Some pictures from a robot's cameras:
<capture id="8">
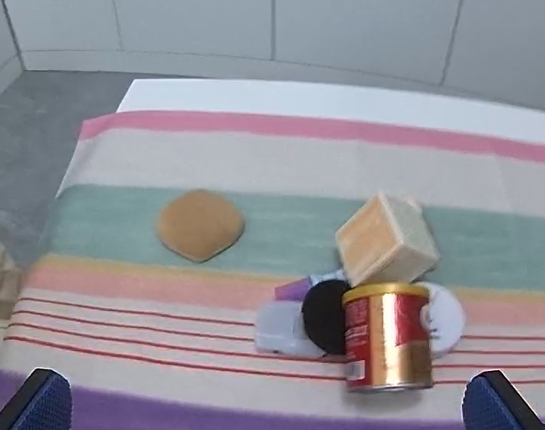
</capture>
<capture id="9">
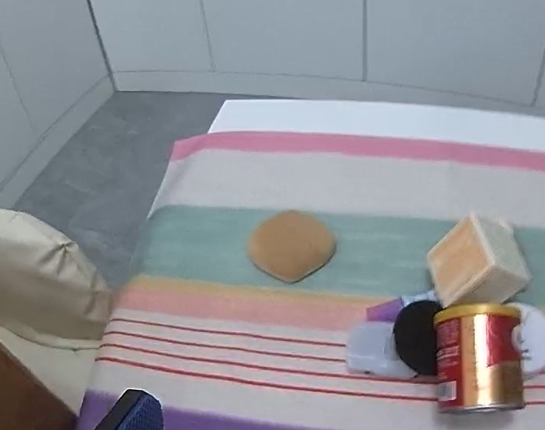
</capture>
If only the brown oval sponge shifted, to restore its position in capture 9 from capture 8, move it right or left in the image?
right

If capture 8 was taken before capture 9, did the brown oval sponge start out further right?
no

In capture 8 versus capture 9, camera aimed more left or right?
right

